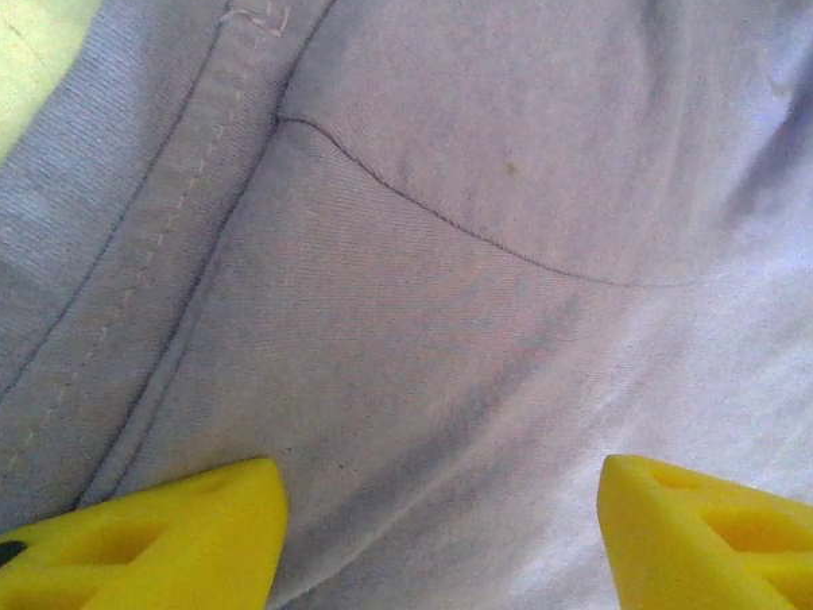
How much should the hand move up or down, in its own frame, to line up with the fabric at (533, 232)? You'd move 31 millimetres up.
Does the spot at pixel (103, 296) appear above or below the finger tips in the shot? The spot at pixel (103, 296) appears above the finger tips in the shot.
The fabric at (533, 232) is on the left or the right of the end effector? The fabric at (533, 232)? right.
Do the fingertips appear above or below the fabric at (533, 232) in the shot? In the shot, the fingertips are below the fabric at (533, 232).
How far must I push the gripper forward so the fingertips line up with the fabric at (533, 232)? Close to 44 millimetres.
